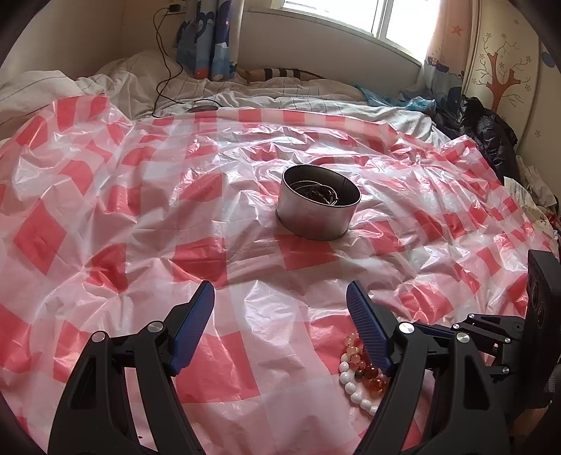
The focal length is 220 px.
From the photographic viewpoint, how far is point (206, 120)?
46.3cm

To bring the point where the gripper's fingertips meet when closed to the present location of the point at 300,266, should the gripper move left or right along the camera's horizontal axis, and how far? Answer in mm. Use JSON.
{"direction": "right", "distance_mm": 22}

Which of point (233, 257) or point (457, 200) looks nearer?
point (233, 257)

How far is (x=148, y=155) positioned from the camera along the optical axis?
0.293 metres

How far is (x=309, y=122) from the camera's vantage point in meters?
0.510

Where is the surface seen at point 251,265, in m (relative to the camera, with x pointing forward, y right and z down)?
(0.208, -0.027, 0.036)

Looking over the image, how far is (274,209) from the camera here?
26.7 cm

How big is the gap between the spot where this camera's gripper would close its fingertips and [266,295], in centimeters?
6.4

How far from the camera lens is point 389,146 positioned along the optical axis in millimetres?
561

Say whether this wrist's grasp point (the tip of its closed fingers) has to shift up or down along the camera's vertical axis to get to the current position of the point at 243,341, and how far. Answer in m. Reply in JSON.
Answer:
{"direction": "down", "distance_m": 0.050}

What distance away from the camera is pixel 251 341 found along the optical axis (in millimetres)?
146

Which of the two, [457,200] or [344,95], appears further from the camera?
[344,95]

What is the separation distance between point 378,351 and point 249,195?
0.774ft

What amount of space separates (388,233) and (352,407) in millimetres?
220

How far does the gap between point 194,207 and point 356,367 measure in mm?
231

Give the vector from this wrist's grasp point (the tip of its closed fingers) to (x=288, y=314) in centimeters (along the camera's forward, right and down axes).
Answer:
(4.3, 0.8, 3.9)

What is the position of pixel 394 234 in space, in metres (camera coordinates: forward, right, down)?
(0.266, 0.157, 0.008)

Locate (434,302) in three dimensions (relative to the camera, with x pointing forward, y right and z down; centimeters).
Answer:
(18.0, 16.9, 8.1)

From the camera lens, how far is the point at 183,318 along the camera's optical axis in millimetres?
80

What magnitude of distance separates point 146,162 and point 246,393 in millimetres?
326

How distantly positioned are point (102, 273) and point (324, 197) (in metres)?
0.274

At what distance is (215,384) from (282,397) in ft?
0.149

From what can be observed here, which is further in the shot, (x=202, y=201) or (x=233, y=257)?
(x=202, y=201)

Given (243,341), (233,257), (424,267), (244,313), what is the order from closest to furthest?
(243,341) < (244,313) < (233,257) < (424,267)

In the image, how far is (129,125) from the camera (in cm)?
38.6

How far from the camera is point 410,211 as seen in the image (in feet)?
0.969

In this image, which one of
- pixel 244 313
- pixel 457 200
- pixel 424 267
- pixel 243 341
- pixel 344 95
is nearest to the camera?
pixel 243 341
